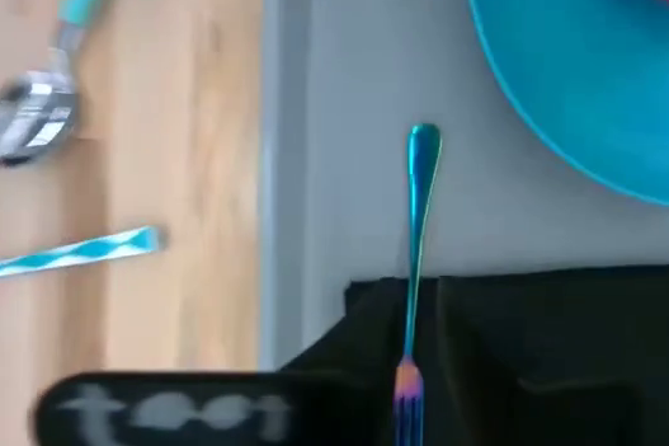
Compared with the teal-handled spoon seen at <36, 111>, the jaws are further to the right in the image.
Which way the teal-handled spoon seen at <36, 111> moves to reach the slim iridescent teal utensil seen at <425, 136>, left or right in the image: right.
